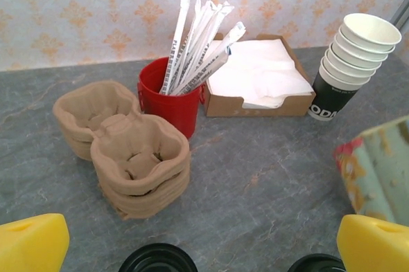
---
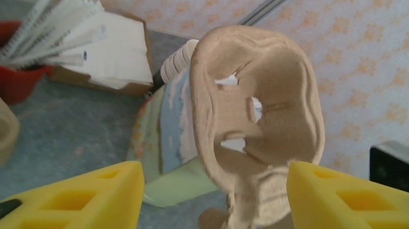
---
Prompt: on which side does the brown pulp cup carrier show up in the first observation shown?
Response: Left.

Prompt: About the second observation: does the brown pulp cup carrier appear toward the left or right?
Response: Right.

